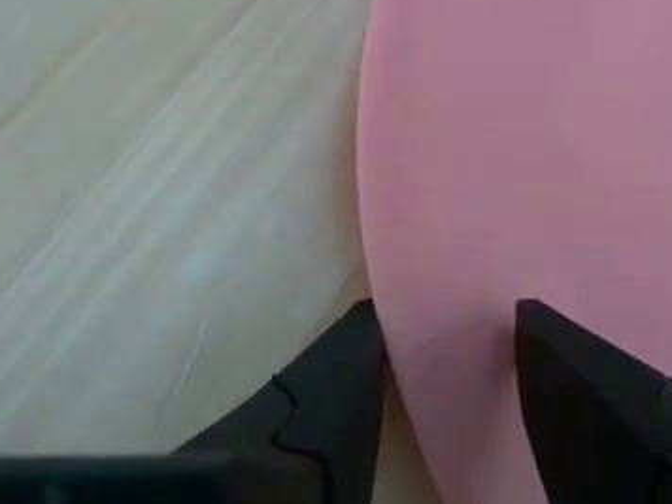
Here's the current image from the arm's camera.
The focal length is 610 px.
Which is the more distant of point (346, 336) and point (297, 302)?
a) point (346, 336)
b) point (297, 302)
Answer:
b) point (297, 302)
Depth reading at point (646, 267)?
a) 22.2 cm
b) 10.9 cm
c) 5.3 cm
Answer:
b) 10.9 cm
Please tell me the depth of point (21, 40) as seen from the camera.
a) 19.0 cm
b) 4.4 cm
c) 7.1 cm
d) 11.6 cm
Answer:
d) 11.6 cm
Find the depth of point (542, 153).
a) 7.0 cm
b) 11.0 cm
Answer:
b) 11.0 cm
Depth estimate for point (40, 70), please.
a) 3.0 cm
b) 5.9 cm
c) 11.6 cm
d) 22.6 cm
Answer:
c) 11.6 cm
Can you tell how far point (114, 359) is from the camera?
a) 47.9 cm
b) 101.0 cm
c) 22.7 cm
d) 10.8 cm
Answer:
d) 10.8 cm
